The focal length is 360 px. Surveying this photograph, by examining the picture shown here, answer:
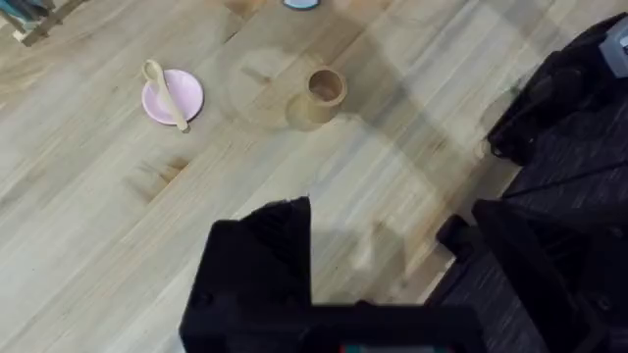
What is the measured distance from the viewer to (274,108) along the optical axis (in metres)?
0.506

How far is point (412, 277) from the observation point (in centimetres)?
47.9

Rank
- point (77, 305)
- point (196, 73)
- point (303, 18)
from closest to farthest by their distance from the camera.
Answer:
point (77, 305), point (196, 73), point (303, 18)

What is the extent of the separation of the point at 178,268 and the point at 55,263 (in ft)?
0.477

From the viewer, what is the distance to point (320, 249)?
473mm

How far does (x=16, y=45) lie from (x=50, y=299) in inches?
13.48

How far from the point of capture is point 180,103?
48.9cm

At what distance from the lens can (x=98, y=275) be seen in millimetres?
437

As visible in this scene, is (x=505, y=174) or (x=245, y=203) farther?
(x=505, y=174)

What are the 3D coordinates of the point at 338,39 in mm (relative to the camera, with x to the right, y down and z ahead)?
(41, -212, 540)

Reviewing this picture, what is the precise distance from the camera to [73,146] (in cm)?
46.6

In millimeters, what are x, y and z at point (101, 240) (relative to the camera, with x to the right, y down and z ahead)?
(-262, 76, 446)

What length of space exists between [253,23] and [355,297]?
417 millimetres

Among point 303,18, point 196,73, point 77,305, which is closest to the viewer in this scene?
point 77,305

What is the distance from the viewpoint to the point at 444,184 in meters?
0.511

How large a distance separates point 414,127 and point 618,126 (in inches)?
55.83

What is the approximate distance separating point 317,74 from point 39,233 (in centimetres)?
40.0

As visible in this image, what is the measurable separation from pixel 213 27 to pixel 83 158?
0.831ft

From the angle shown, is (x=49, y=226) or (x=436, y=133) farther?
(x=436, y=133)

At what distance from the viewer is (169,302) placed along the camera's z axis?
43.9 cm

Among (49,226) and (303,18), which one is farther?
(303,18)

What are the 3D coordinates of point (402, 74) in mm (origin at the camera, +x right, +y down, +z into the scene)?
(139, -160, 540)

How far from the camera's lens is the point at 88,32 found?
1.640 ft
